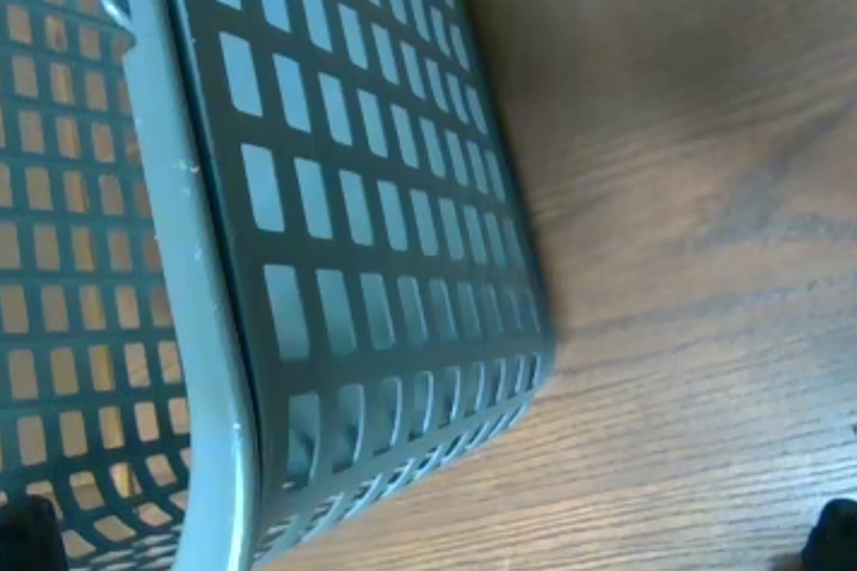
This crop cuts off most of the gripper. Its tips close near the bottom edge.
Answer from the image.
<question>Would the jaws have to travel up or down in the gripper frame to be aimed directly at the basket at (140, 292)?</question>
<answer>Down.</answer>
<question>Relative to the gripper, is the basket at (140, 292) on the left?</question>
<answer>Yes.</answer>
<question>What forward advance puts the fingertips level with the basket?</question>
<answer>About 30 cm.</answer>
